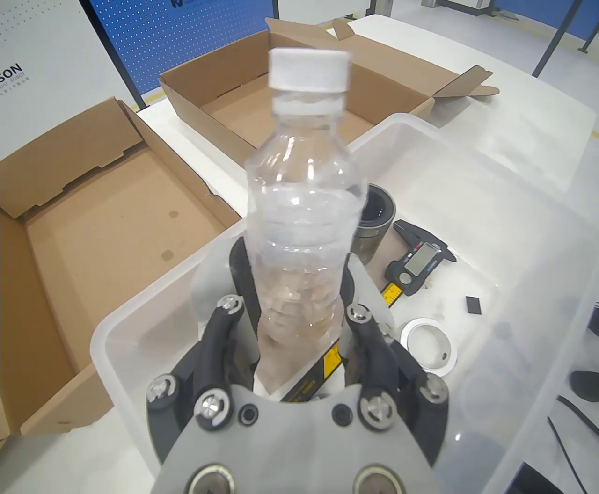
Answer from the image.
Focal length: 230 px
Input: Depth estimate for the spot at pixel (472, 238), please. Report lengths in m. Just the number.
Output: 0.228
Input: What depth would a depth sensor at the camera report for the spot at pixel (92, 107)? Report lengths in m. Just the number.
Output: 0.275
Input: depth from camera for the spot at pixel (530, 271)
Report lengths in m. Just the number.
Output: 0.197
